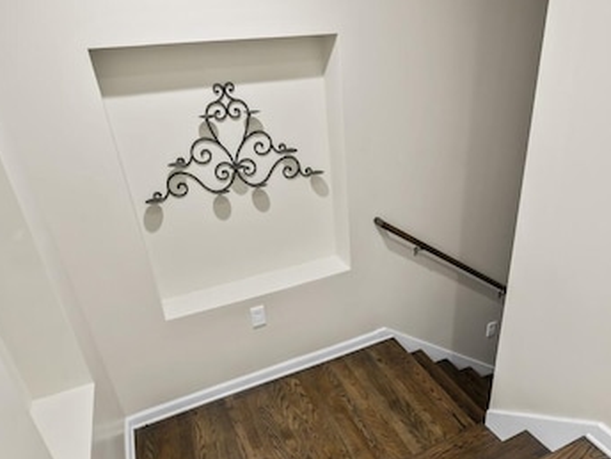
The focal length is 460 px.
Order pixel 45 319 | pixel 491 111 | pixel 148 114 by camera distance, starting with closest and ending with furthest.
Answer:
1. pixel 45 319
2. pixel 148 114
3. pixel 491 111

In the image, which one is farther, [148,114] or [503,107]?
[503,107]

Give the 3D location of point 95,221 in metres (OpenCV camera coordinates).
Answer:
(-0.79, -0.02, 1.82)

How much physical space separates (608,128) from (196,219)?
1618 millimetres

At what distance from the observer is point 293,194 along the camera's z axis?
88.9 inches

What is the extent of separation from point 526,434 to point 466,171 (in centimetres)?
136

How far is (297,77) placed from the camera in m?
2.07

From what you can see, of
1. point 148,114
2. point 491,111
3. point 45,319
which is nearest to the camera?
point 45,319

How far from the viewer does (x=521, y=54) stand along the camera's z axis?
229 centimetres

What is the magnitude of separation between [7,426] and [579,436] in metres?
1.67

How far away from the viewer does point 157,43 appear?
1688mm

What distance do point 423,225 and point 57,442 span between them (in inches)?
73.2

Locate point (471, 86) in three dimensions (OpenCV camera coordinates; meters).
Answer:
(0.84, -0.71, 2.26)

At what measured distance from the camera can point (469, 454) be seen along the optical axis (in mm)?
1782

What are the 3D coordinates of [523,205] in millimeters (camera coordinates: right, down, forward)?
(746, -79, 1499)

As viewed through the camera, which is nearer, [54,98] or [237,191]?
[54,98]

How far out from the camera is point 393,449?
2.02 m

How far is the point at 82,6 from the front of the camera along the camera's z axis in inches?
62.0

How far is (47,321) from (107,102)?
0.84m

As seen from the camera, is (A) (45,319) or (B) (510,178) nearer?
(A) (45,319)

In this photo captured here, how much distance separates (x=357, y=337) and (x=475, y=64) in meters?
1.56

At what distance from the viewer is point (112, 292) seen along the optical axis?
6.35 feet

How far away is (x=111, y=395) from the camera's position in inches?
78.5
